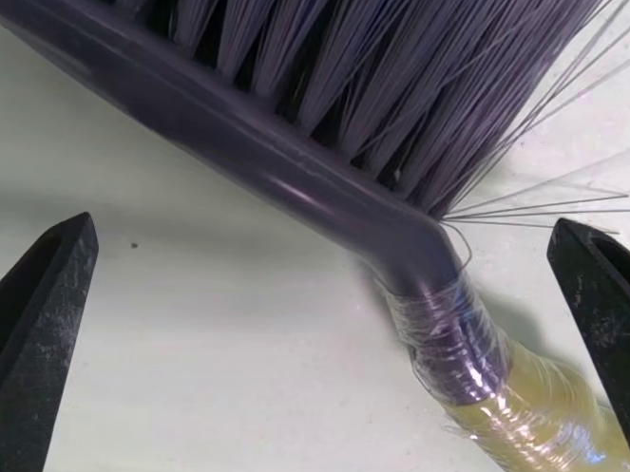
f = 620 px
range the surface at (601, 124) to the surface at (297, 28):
86 millimeters
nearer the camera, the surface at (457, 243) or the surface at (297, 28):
The surface at (297, 28)
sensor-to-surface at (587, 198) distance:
157 millimeters
